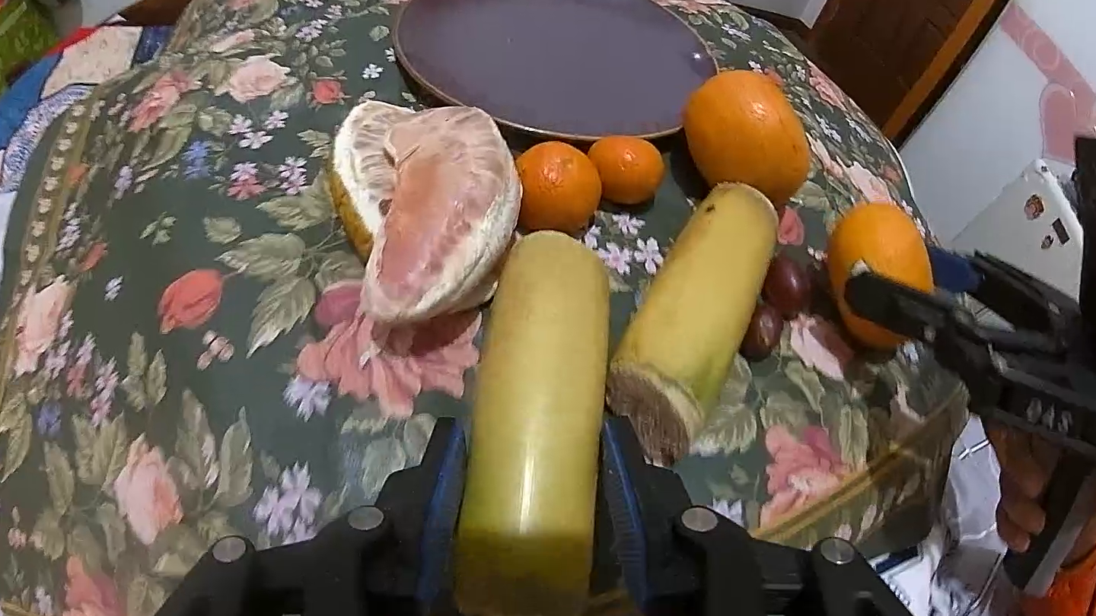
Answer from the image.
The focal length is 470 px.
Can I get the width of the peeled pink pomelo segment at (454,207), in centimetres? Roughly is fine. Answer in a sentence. The peeled pink pomelo segment at (454,207) measures 4 cm across.
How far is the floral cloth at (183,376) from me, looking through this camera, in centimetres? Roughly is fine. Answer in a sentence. The floral cloth at (183,376) sits 12 cm from the camera.
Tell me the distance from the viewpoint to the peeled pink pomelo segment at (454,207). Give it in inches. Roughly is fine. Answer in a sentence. In camera coordinates, the peeled pink pomelo segment at (454,207) has a depth of 6 in.
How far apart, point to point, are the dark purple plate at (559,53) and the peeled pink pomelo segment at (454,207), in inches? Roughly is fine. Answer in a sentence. As the crow flies, the dark purple plate at (559,53) to the peeled pink pomelo segment at (454,207) is 6 in.
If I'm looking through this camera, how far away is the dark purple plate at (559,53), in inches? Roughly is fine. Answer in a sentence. From where the picture was taken, the dark purple plate at (559,53) is about 10 in away.
